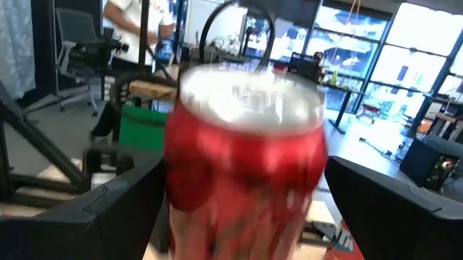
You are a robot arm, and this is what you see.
Question: How big is the sideways gap from the hand to the red cola can at (244,152), and which way, in centimetres?
Answer: Around 0.5 cm left.

Question: How far above or below the gripper's pointing line does the red cola can at (244,152) sit in the in-hand camera, in centimetres?
Answer: Looks like 1.9 cm up.

